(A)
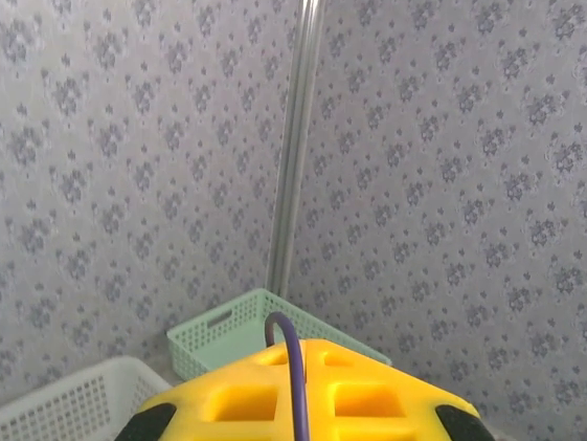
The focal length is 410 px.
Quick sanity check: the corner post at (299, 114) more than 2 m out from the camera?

nope

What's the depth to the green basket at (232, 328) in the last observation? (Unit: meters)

0.879 m

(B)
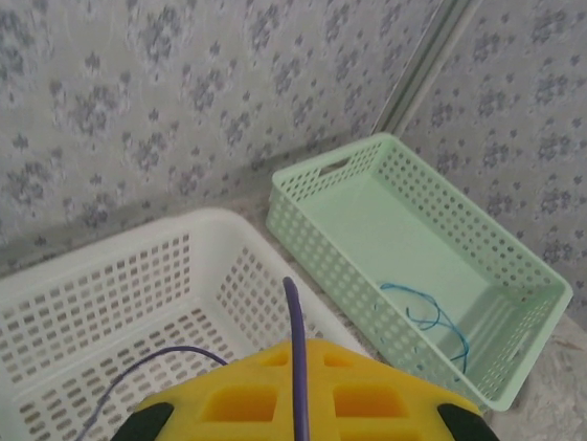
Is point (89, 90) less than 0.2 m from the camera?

nope

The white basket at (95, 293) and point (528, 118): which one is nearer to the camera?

the white basket at (95, 293)

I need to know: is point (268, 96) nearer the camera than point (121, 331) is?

nope

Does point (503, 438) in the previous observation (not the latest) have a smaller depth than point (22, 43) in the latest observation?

nope

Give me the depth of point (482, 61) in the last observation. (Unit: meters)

0.637 m

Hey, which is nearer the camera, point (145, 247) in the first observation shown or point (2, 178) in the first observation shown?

point (2, 178) in the first observation shown

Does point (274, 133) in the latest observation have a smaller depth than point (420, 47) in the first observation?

yep

